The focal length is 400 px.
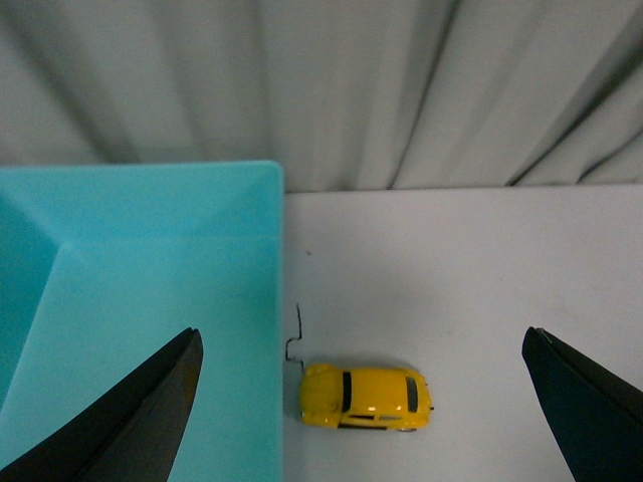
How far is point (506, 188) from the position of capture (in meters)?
0.453

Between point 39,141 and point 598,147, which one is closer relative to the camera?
point 39,141

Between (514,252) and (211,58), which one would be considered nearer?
(211,58)

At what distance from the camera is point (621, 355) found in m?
0.357

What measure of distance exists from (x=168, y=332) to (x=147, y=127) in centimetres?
17.6

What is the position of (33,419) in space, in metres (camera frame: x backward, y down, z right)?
(-0.309, 0.134, -0.224)

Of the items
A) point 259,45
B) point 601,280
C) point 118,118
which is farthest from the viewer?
point 601,280

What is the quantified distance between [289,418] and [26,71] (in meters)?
0.318

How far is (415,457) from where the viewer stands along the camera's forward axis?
1.000 feet

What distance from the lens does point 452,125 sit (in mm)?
348

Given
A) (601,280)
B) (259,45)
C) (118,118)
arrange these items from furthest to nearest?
(601,280)
(118,118)
(259,45)

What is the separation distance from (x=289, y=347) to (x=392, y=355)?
0.089 m

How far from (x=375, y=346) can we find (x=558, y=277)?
20.4cm

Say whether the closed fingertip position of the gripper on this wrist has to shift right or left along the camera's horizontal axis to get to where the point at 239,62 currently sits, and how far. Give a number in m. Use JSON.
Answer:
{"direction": "left", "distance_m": 0.068}

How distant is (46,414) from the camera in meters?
0.312

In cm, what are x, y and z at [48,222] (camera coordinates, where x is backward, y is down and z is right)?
(-36.2, -2.2, -24.8)

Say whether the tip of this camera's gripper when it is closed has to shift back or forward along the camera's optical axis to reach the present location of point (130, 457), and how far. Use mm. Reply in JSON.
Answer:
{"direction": "back", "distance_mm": 32}

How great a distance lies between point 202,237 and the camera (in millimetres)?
396

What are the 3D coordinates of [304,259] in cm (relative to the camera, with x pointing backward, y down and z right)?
(-39.6, 1.3, -1.6)

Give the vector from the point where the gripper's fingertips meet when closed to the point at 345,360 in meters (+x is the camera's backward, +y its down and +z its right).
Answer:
(-0.241, 0.076, 0.012)

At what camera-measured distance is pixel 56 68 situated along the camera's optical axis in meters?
0.291

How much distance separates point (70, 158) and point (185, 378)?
34.7cm

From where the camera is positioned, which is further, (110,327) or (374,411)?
(110,327)

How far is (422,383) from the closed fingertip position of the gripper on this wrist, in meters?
0.241

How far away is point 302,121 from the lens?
0.337 metres

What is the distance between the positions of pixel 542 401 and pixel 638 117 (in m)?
0.392

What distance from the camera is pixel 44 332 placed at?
13.67 inches
